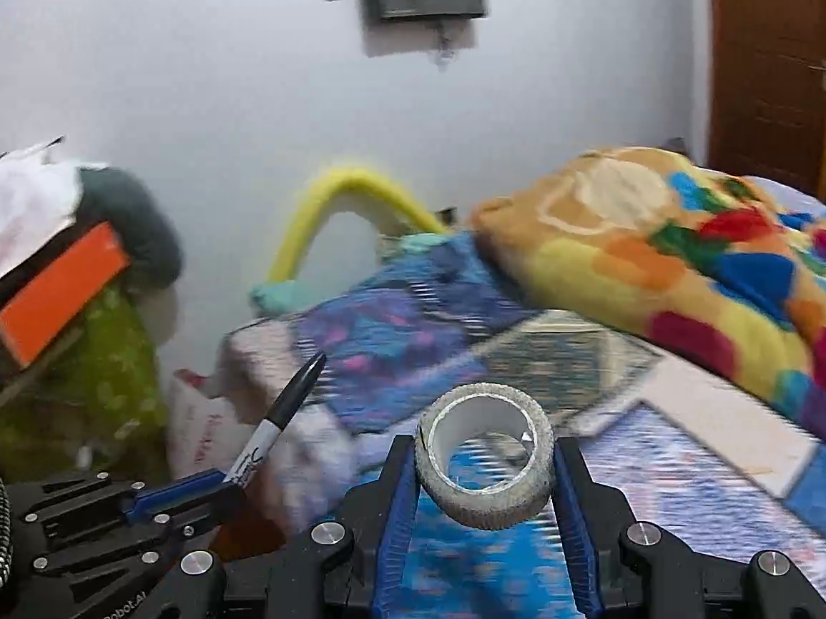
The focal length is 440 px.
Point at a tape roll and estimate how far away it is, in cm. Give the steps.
Position in the image: (465, 412)
Edge pixels: (484, 383), (484, 530)
Apparent size = 530 - 383 = 147 px
True size ≈ 3.9 cm
Distance from the camera = focal length * true size / apparent size = 440 * 3.9 / 147 = 11.7 cm
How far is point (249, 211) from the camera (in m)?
1.049
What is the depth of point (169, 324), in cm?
100.8
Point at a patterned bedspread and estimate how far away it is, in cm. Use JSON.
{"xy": [704, 461], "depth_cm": 38.1}
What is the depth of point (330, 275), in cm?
130.0
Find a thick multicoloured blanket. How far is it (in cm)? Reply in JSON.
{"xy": [669, 251], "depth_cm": 63.6}
